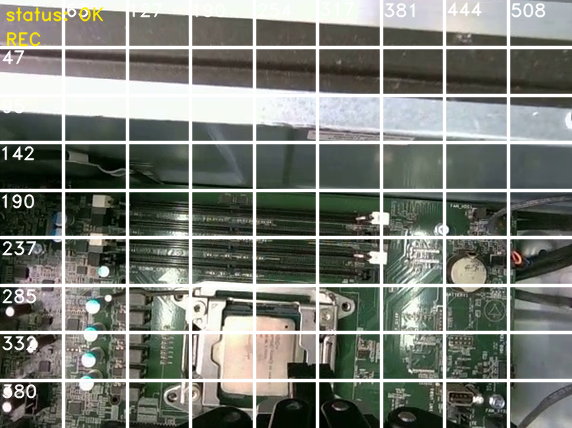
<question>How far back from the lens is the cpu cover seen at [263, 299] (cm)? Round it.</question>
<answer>21 cm</answer>
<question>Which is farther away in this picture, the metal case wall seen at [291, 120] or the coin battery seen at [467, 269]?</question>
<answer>the coin battery</answer>
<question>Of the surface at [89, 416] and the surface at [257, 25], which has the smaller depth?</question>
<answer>the surface at [257, 25]</answer>
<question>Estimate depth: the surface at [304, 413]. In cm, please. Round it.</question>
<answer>10 cm</answer>
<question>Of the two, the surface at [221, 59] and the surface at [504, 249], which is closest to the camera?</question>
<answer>the surface at [221, 59]</answer>
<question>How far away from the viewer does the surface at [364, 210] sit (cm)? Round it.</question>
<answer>21 cm</answer>
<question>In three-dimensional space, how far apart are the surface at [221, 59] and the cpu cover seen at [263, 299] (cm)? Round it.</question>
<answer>16 cm</answer>
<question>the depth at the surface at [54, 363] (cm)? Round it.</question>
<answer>20 cm</answer>
